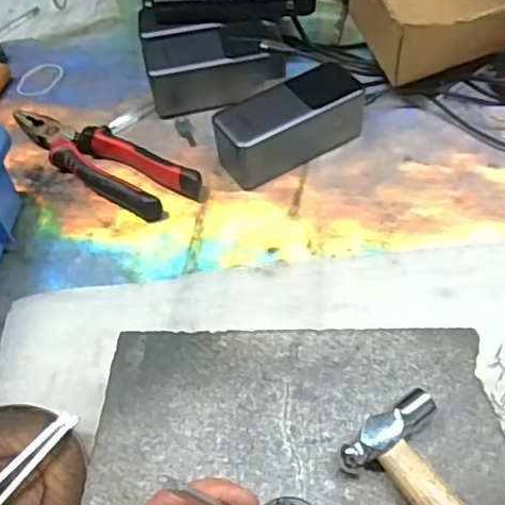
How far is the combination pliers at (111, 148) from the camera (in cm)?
57.1
